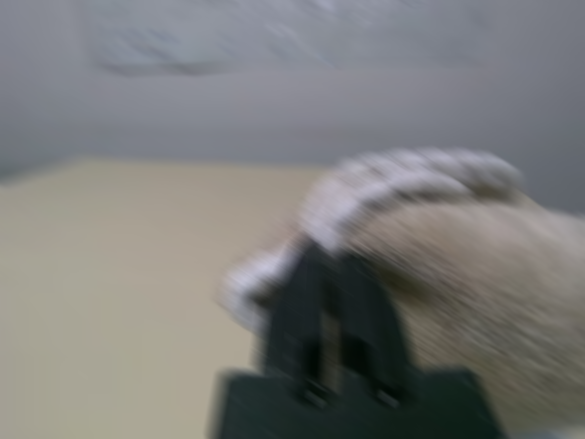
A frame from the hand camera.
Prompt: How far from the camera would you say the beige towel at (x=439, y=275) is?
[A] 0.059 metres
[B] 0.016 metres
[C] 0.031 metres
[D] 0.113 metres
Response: D

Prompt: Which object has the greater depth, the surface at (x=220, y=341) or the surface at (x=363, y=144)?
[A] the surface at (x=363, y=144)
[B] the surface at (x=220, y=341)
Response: A

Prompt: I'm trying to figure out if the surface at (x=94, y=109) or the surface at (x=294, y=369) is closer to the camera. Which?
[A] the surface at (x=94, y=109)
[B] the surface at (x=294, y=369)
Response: B

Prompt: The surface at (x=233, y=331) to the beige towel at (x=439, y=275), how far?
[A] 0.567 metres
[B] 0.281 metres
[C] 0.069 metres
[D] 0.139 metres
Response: B

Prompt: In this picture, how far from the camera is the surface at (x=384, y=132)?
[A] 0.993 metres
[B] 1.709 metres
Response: A

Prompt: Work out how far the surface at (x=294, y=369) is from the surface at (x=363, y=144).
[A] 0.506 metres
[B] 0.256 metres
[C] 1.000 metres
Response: C

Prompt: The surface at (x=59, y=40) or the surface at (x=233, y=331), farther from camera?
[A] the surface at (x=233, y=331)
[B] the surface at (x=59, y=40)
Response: B

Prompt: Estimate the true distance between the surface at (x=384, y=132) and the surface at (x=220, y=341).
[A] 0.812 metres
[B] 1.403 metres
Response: A

